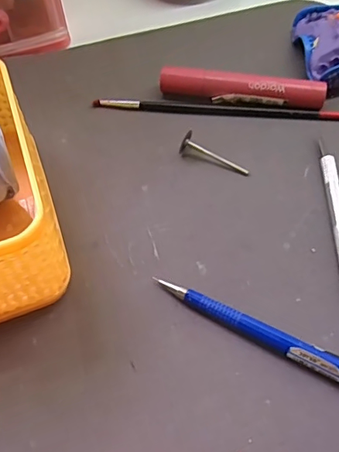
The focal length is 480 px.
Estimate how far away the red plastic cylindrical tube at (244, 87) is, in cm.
31.1
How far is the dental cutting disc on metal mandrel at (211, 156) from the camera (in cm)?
28.8
